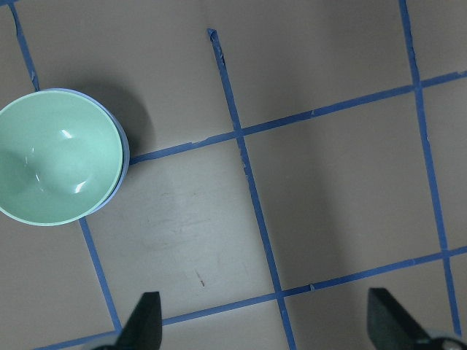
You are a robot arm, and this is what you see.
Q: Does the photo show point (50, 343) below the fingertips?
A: Yes.
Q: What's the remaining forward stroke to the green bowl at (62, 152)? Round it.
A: Close to 29 centimetres.
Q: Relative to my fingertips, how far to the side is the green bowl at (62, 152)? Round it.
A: Should be 24 centimetres to the left.
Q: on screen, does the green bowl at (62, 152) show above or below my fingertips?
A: In the picture, the green bowl at (62, 152) is above the fingertips.
